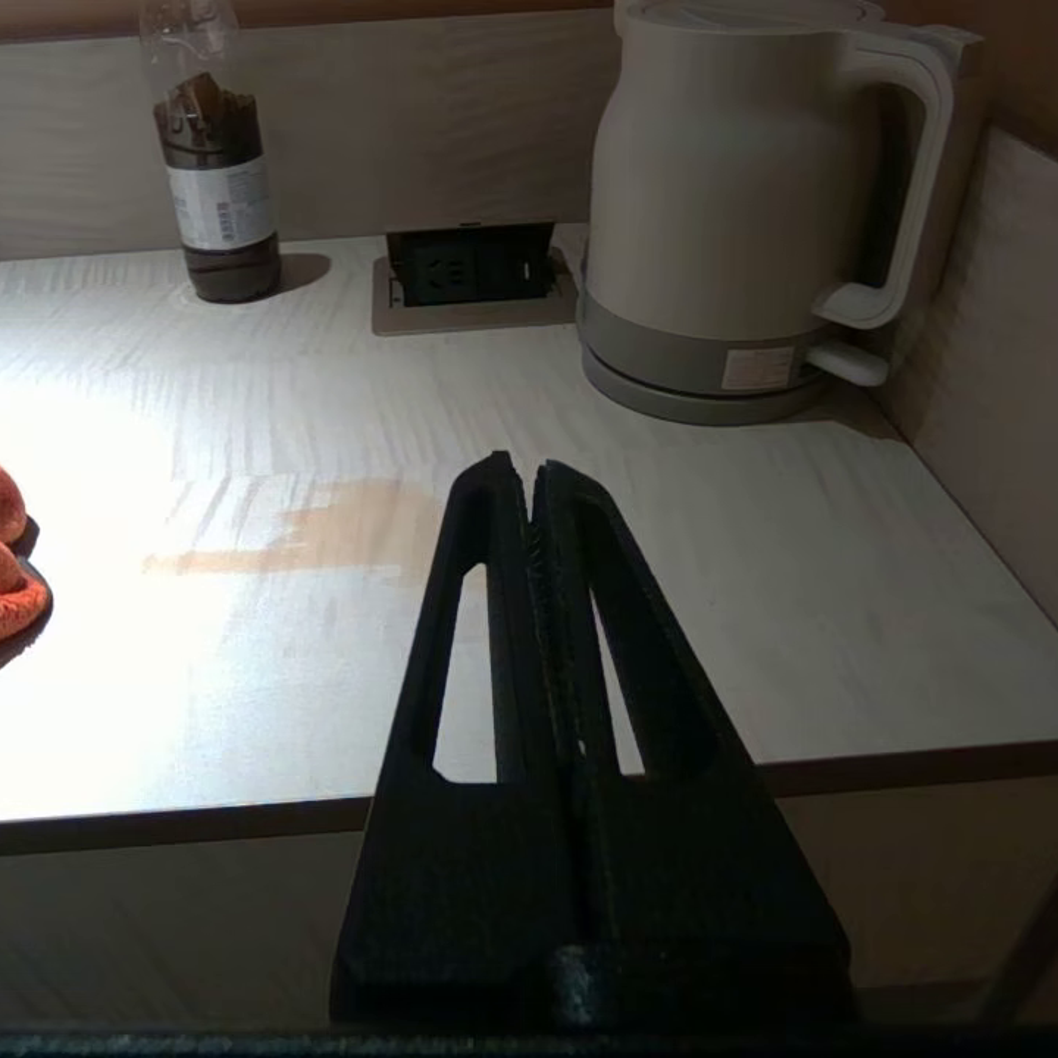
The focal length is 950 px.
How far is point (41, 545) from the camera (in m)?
0.443
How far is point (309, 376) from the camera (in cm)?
56.4
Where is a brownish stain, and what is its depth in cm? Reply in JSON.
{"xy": [369, 526], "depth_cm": 44.6}
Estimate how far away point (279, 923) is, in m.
0.357
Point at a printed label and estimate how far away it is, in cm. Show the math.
Pixel: (225, 210)
Opposite edges: (176, 212), (269, 199)
Apparent size = √((269 - 176)² + (212 - 199)²) = 94 px
Real size ≈ 6.1 cm
Distance = focal length · real size / apparent size = 950 · 6.1 / 94 = 61.6 cm
